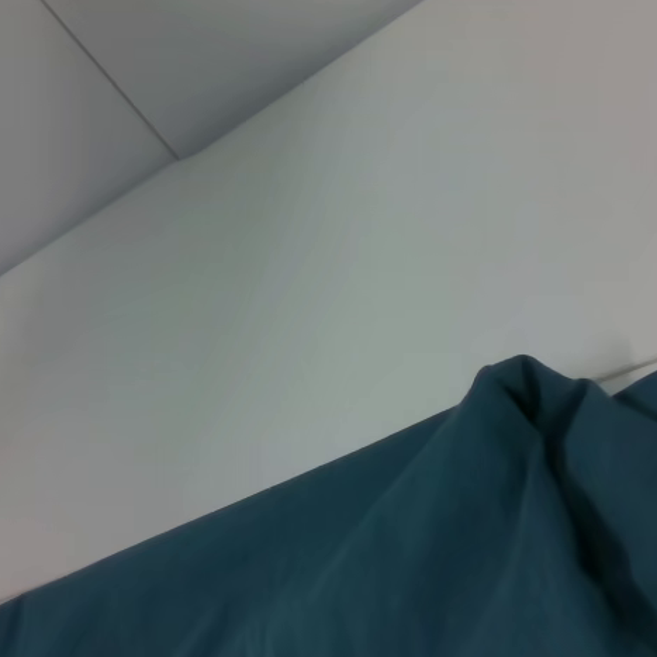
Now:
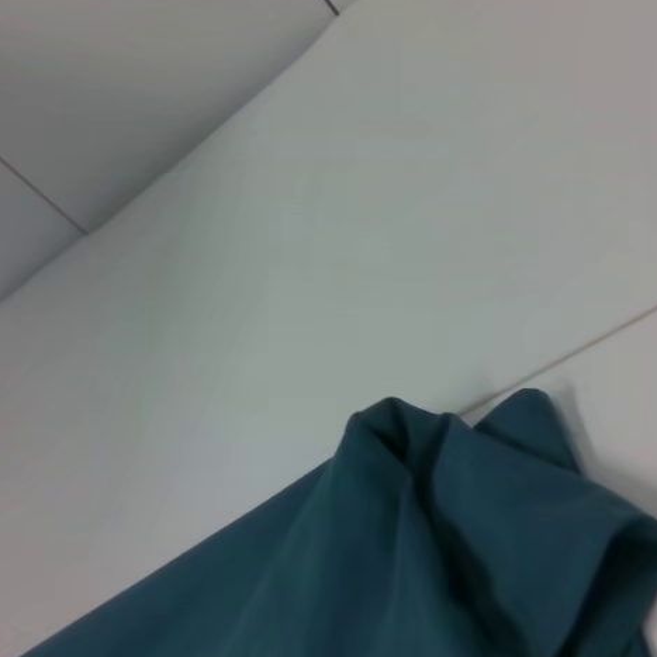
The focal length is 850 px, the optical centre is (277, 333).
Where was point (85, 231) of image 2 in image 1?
[178, 156]
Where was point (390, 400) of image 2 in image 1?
[523, 357]
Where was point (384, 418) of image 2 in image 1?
[516, 375]
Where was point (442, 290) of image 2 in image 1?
[575, 252]
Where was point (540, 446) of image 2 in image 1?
out of view
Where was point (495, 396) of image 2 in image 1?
[631, 368]
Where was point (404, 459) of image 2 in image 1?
[534, 420]
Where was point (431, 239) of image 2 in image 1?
[565, 198]
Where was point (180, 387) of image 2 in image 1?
[271, 322]
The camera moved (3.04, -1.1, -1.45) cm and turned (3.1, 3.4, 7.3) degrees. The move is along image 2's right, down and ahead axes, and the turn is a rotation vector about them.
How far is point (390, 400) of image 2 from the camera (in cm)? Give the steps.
Same point in image 1: (523, 357)
Lens distortion: small
With the camera's turn undone = (523, 357) rotated by (-3.1, -3.4, -7.3) degrees = (474, 374)
Disparity in x = 474 - 390 = 84 px
Pixels from centre = 474 - 277 = 197 px
Depth = (focal length · move right - pixels from centre · move ahead) / disparity = (850 · 3.04 - 197 · (-1.45)) / 84 = (2584 - (-285.65)) / 84 = 2869.65 / 84 = 34.2 cm
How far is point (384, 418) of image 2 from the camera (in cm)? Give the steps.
Same point in image 1: (516, 375)
Lens distortion: small
With the camera's turn undone = (516, 375) rotated by (-3.1, -3.4, -7.3) degrees = (469, 393)
Disparity in x = 469 - 384 = 85 px
Pixels from centre = 469 - 277 = 192 px
Depth = (focal length · move right - pixels from centre · move ahead) / disparity = (850 · 3.04 - 192 · (-1.45)) / 85 = (2584 - (-278.4)) / 85 = 2862.4 / 85 = 33.7 cm
